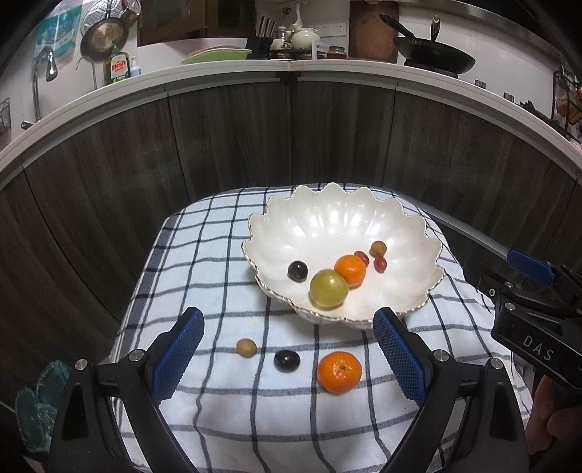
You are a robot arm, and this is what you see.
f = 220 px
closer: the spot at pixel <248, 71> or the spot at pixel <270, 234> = the spot at pixel <270, 234>
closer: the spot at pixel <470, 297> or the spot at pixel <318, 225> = the spot at pixel <470, 297>
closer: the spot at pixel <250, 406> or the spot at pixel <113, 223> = the spot at pixel <250, 406>
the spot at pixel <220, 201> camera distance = 49.0 cm
